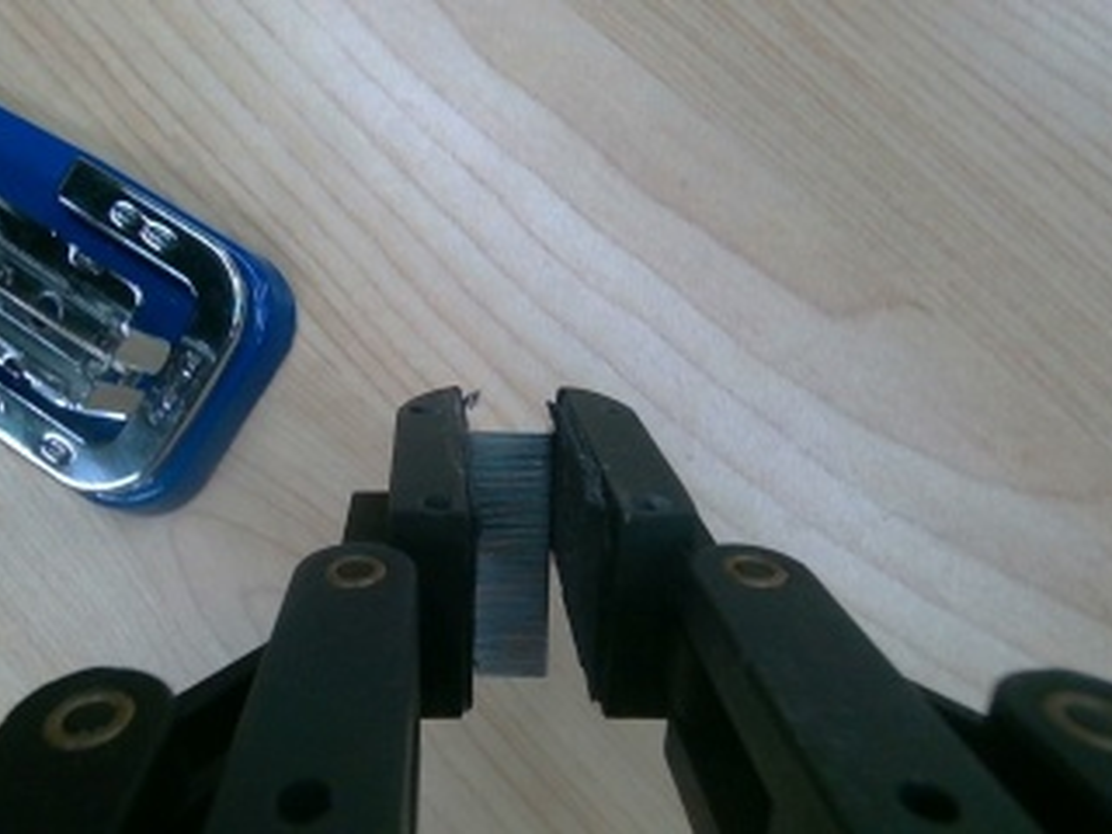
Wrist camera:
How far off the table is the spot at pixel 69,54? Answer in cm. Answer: Around 0.0 cm
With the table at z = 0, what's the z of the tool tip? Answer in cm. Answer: Around 3.4 cm
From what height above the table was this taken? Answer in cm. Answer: Around 14.7 cm
